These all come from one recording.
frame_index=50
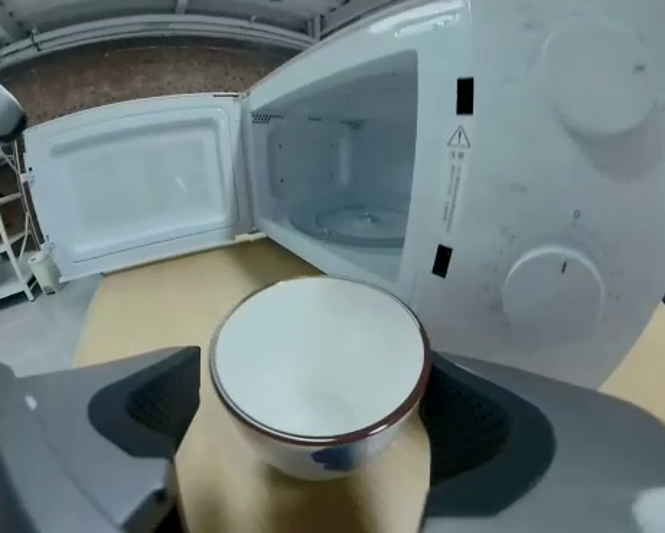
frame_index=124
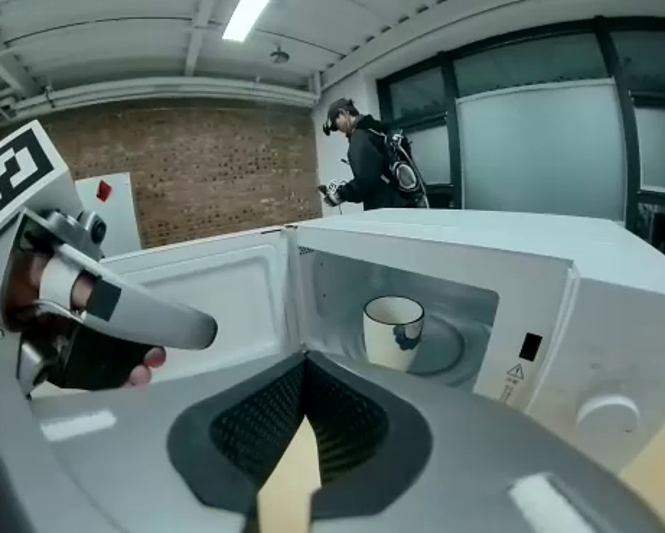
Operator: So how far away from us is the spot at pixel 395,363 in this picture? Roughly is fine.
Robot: 270 mm
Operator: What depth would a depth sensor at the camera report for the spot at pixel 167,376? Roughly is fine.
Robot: 276 mm
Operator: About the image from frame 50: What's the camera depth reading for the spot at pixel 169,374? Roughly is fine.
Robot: 53 mm
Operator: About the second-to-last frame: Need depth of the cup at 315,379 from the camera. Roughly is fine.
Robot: 60 mm
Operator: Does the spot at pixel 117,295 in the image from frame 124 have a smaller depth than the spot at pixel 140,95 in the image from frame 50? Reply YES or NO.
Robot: YES
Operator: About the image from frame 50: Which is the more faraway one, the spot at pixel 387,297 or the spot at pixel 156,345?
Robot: the spot at pixel 156,345
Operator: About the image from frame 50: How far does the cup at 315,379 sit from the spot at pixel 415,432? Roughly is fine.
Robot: 108 mm
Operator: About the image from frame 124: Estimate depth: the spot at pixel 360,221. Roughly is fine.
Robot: 306 mm
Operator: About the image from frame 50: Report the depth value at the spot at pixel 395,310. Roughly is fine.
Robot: 81 mm
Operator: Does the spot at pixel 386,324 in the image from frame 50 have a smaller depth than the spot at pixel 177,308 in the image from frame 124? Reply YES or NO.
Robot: YES
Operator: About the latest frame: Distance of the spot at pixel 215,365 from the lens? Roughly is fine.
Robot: 317 mm
